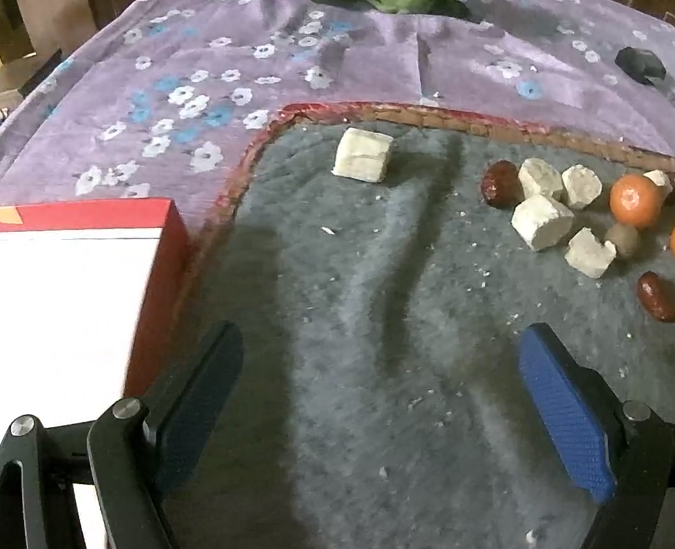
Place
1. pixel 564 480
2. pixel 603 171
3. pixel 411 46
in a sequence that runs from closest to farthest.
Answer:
1. pixel 564 480
2. pixel 603 171
3. pixel 411 46

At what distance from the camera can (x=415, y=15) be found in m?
0.322

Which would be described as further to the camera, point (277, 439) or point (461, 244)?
point (461, 244)

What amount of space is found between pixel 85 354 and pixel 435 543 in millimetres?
169

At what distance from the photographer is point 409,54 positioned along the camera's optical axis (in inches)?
11.81

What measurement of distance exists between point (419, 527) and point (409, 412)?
4.8cm

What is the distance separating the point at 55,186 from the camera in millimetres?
238

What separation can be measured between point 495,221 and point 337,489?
156 mm

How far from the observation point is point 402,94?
0.269 meters

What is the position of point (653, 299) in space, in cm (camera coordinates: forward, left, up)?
(16.5, -16.5, -1.9)

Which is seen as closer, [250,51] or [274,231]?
[274,231]

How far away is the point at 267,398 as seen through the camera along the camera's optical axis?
0.158m

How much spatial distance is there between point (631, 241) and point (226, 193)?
227mm

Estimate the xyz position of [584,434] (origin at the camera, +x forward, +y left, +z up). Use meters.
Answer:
(0.069, -0.050, -0.035)

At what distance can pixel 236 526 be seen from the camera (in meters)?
0.130

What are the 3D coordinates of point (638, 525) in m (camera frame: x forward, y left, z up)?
(0.041, -0.045, -0.042)

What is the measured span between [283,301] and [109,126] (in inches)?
8.62

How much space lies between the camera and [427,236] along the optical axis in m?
0.200

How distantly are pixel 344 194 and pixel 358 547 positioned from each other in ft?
0.562

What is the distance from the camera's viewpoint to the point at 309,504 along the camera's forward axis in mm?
136

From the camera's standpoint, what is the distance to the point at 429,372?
16.3 cm

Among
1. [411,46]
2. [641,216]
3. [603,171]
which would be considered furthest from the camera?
[411,46]
